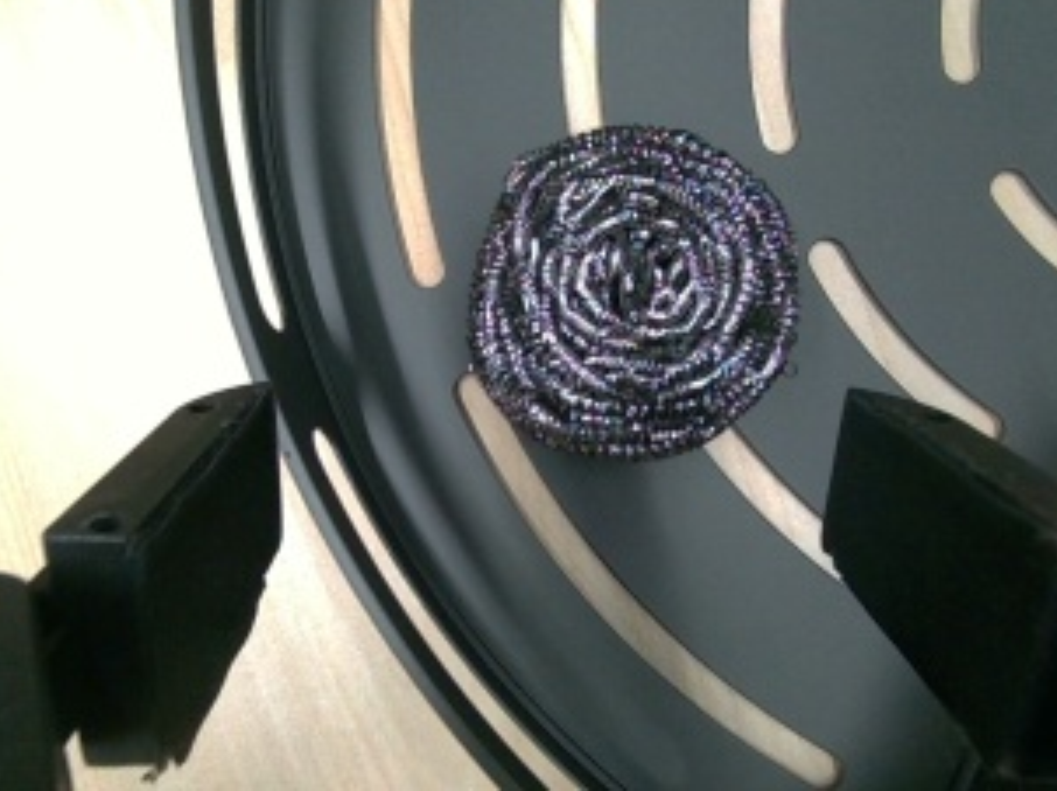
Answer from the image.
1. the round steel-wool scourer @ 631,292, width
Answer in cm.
approx. 5.6 cm
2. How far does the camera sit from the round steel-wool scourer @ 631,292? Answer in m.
approx. 0.127 m
